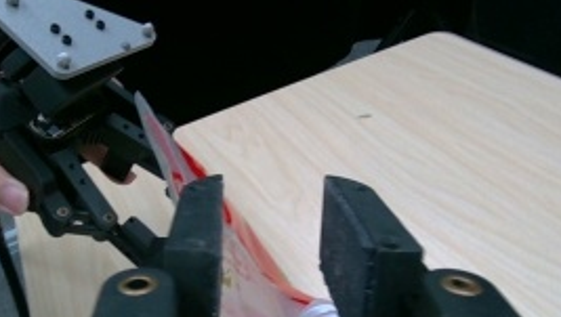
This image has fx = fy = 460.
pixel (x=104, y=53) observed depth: 22.4 centimeters.
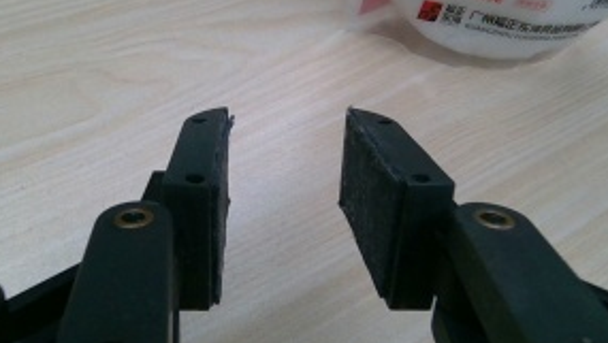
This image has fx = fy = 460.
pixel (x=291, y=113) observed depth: 18.6 centimeters.
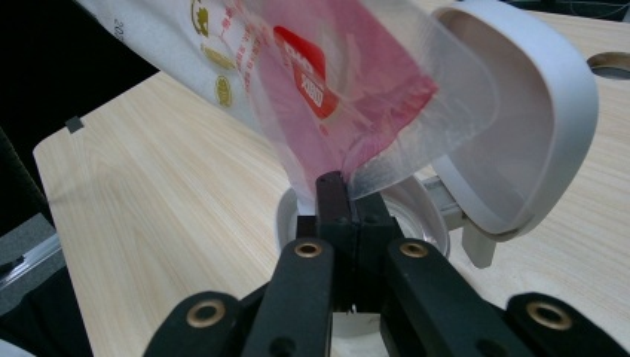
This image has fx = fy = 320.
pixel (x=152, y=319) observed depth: 25.5 centimeters.
